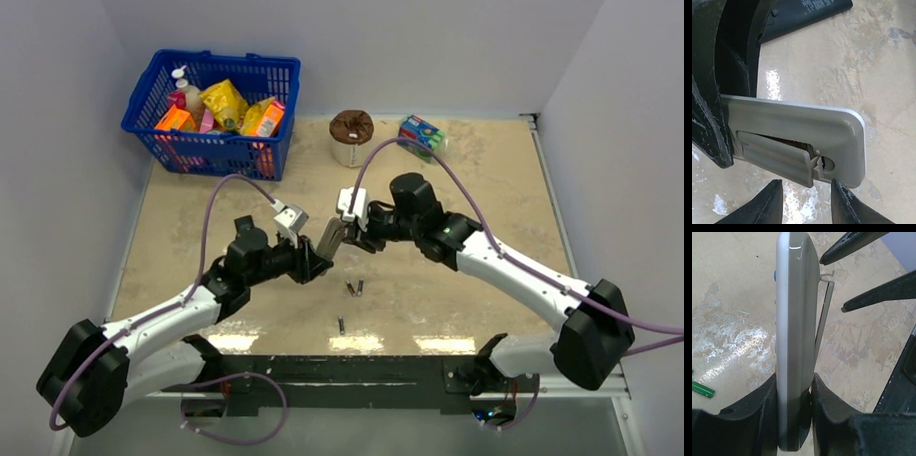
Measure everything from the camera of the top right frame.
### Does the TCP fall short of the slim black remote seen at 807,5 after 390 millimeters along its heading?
no

